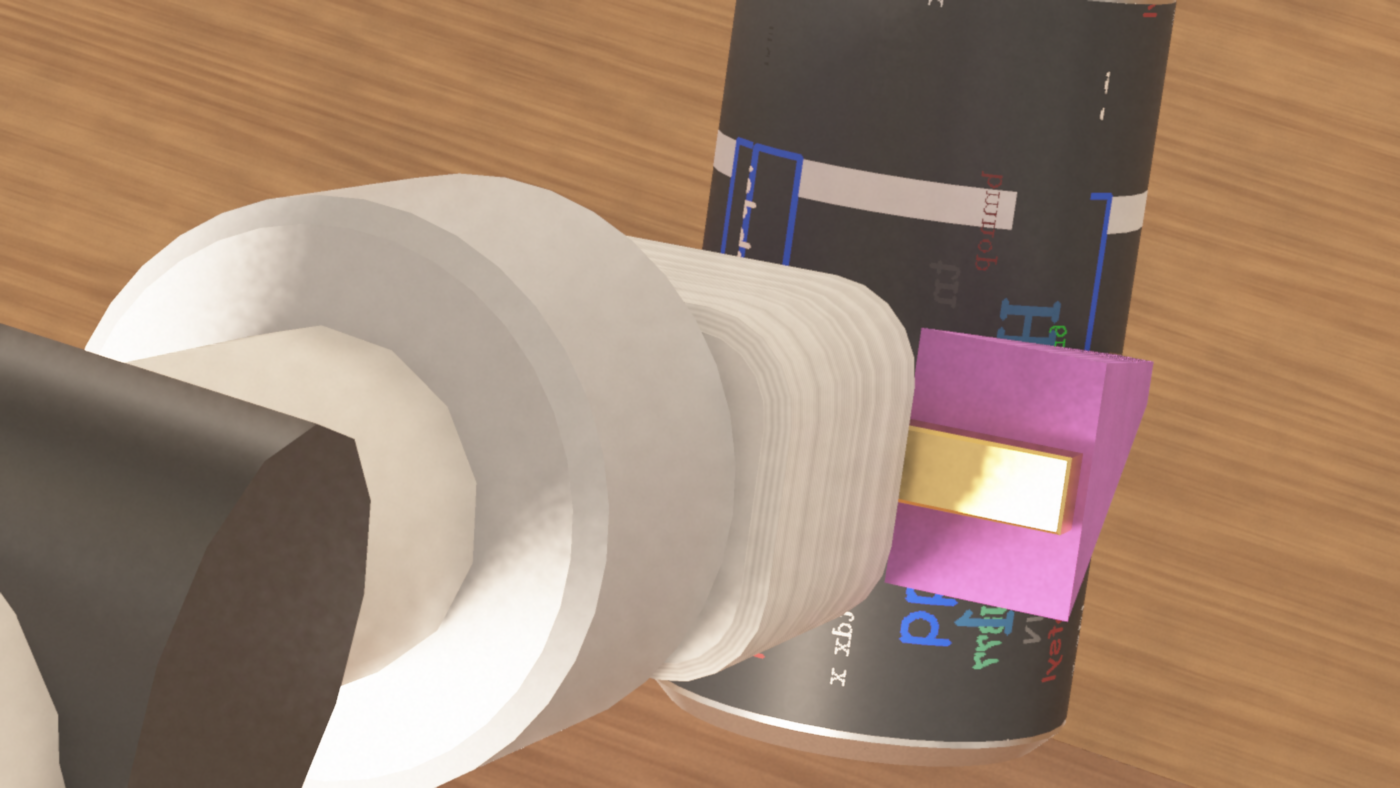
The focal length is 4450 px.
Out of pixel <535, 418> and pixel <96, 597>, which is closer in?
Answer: That's pixel <96, 597>.
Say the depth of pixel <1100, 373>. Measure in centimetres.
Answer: 56.4 cm.
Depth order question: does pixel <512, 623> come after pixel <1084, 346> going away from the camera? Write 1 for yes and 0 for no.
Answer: 0
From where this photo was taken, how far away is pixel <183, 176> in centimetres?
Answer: About 215.4 cm.
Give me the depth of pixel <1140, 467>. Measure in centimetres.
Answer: Approximately 202.8 cm.
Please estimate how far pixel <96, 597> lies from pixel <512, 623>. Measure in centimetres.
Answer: Best guess: 9.3 cm.
